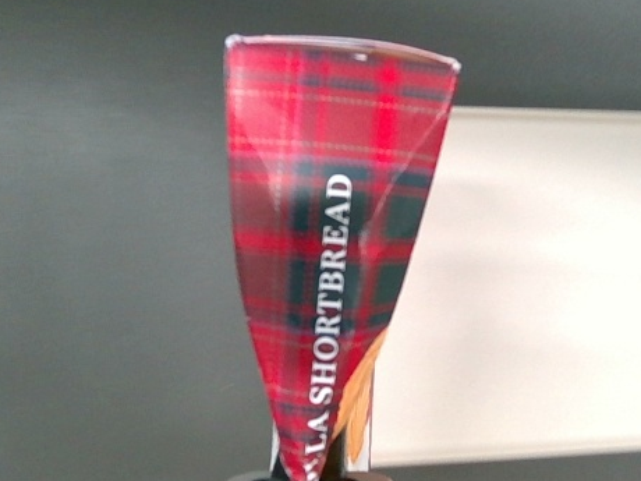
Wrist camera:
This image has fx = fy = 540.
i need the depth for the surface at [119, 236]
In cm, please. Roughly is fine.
38
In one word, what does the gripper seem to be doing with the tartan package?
Holding
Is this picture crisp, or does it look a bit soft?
It looks a bit soft and slightly blurry, though the large lettering is still readable.
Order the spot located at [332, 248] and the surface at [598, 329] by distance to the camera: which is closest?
spot located at [332, 248]
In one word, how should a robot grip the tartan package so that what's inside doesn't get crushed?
Gently
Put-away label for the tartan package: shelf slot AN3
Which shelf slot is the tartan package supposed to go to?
Shelf slot AN3
